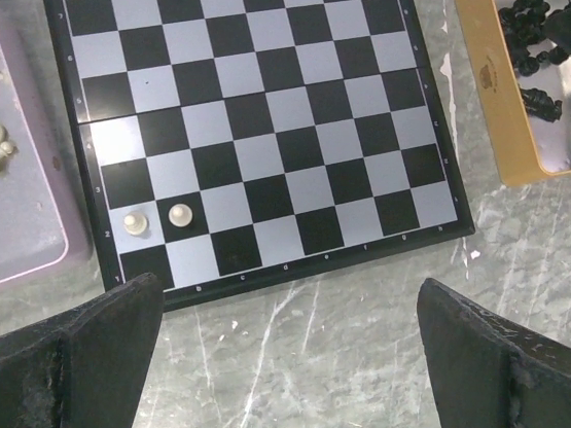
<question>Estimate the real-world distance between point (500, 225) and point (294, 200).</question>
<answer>183 millimeters</answer>
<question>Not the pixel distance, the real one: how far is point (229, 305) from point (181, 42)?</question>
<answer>199 millimeters</answer>
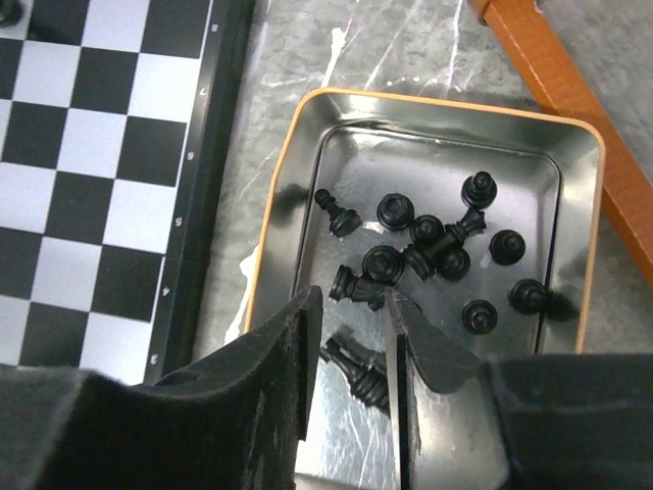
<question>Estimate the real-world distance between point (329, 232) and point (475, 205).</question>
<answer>70 millimeters</answer>
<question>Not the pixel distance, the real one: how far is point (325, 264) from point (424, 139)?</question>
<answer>76 millimeters</answer>
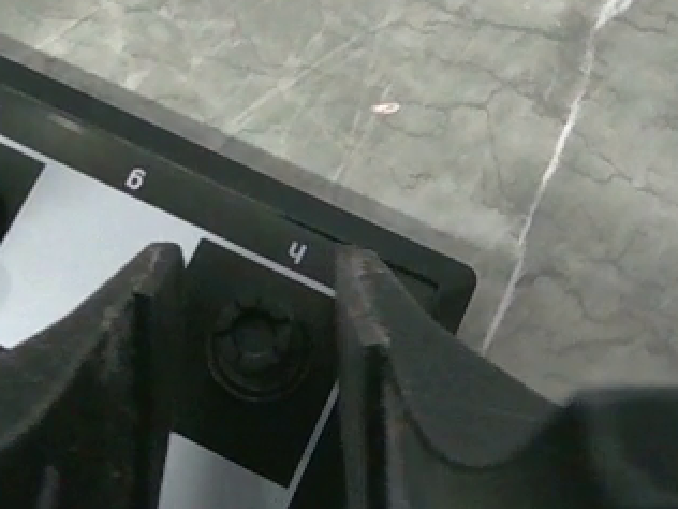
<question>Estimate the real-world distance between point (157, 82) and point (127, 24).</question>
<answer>15 millimeters</answer>
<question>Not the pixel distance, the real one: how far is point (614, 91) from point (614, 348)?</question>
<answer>52 millimeters</answer>
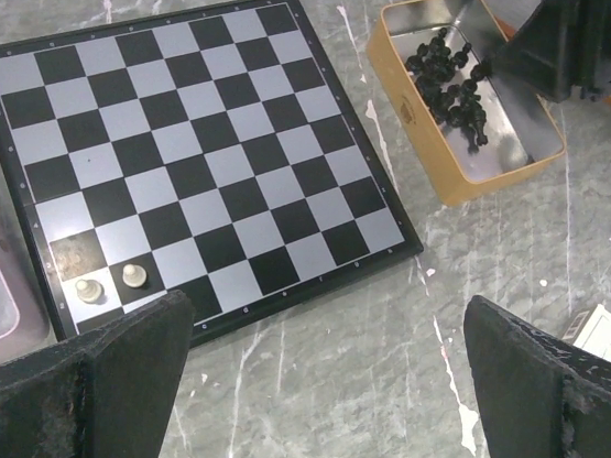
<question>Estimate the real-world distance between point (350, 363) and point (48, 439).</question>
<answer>314 millimeters</answer>
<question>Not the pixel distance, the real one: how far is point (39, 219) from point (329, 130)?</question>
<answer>238 millimeters</answer>
